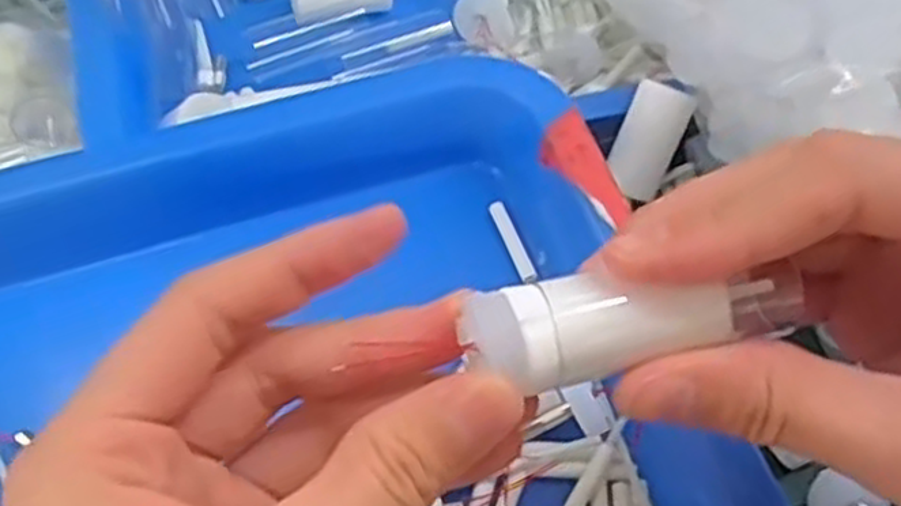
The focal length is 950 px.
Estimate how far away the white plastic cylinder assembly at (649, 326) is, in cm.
17.5
